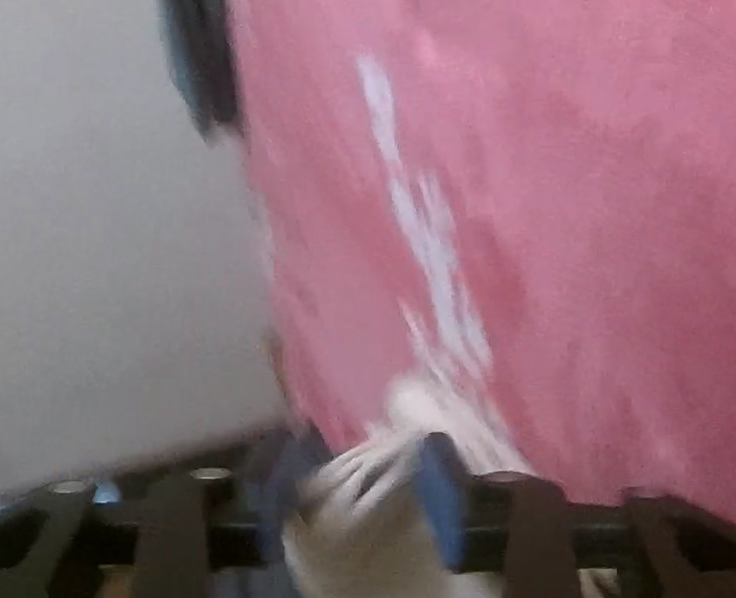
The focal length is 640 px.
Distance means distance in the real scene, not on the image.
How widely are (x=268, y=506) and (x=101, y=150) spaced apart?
1515 mm

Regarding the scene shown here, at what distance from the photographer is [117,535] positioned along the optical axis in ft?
0.277

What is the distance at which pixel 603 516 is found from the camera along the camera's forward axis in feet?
0.286

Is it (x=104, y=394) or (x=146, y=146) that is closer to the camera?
(x=146, y=146)

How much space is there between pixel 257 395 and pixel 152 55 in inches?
45.63

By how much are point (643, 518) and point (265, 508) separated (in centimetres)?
5.8

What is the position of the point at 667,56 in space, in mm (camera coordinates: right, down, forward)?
(43, -35, 80)

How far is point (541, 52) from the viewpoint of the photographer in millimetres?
108

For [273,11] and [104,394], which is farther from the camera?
[104,394]

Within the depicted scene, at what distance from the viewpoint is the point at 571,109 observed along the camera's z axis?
0.106m

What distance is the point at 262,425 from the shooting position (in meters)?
2.176

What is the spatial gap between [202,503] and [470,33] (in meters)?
0.106

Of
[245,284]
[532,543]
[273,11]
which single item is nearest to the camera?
[532,543]

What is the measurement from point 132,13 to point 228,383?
1176 millimetres

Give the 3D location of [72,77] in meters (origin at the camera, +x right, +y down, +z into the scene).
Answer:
(-0.667, -0.509, 1.294)

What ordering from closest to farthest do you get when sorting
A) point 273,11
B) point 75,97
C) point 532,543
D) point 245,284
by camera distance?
point 532,543
point 273,11
point 75,97
point 245,284

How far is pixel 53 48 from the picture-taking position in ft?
4.064

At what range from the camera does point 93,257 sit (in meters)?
1.582

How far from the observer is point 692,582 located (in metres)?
0.064

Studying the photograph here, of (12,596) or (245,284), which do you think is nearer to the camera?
(12,596)

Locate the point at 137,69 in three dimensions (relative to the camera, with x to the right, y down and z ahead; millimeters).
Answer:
(-524, -528, 1344)

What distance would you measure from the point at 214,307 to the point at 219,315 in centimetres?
3.0

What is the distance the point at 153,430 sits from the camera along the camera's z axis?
6.650 ft
